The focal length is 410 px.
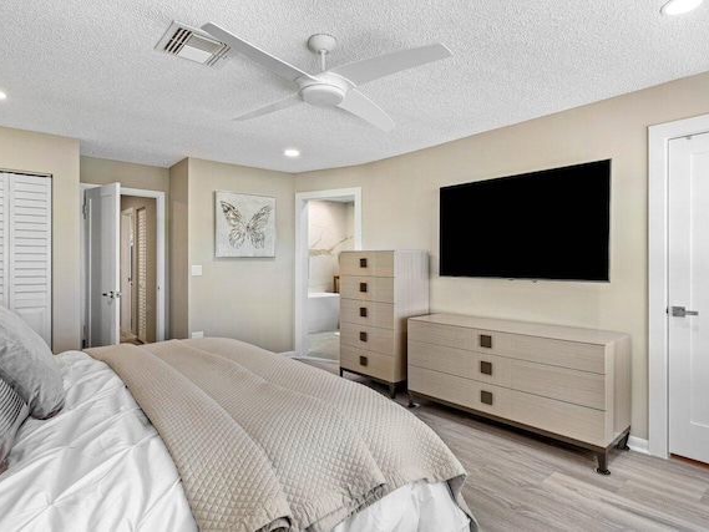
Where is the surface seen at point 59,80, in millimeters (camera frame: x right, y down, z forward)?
(-1772, -1117, 2569)

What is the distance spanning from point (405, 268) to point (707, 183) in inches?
85.1

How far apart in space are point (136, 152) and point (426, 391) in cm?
362

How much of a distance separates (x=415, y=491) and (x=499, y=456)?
52.5 inches

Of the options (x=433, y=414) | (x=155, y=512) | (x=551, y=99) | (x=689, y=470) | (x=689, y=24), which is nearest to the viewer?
(x=155, y=512)

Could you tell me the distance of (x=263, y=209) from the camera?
16.1 feet

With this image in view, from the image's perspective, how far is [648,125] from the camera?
254 centimetres

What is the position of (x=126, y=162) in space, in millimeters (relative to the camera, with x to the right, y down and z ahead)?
(-2487, -1131, 4640)

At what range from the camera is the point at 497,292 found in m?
3.35

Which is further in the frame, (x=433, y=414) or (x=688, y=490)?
(x=433, y=414)

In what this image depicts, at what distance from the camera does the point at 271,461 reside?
120 cm

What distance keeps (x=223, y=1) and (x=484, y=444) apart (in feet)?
9.32

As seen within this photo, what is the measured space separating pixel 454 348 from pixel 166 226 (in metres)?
3.61

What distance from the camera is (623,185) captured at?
8.72 ft

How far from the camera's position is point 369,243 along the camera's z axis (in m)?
4.56

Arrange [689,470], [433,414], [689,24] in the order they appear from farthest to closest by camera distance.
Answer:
[433,414] → [689,470] → [689,24]

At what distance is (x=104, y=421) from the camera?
1419 millimetres

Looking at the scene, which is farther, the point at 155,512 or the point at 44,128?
the point at 44,128

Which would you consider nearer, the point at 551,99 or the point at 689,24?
the point at 689,24

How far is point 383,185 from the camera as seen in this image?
441 cm

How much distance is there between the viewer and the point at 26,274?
3.58 m

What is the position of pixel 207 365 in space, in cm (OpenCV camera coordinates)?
(-72, 49, 208)

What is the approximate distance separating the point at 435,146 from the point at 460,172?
1.30 ft
